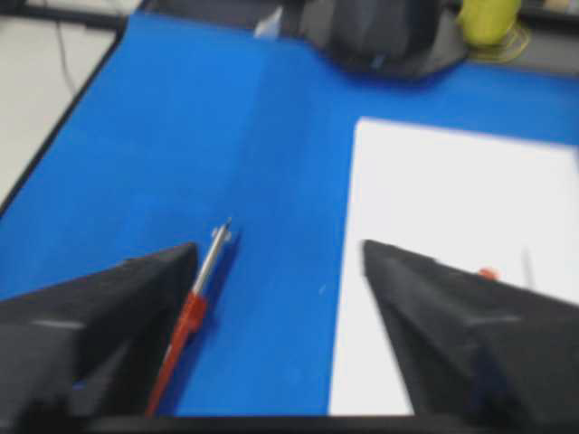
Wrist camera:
**Out of the surface at [186, 46] and the surface at [280, 299], which is closer in?**
the surface at [280, 299]

**Say the depth of the surface at [467, 111].**
59.7 cm

**Find the depth of the surface at [538, 214].**
49.0 cm

**What's the camera depth reading for the surface at [190, 41]?**
67.0 cm

**How far from the camera would you say the surface at [559, 221] is?**
48.5 cm

**Determine the distance from the surface at [559, 221] to the surface at [22, 264].**
42.9 cm

**Depth estimate for the surface at [22, 264], please.**
44.6 cm

